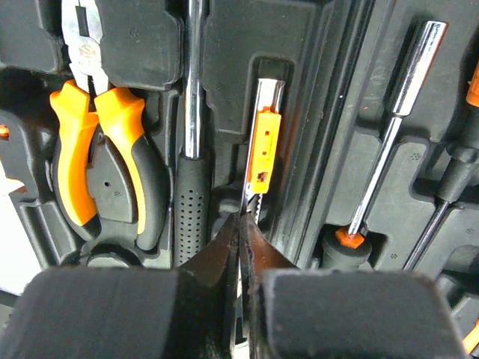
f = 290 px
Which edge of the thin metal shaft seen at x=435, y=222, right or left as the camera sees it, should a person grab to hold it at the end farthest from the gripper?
right
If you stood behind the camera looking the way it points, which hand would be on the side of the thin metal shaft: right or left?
right
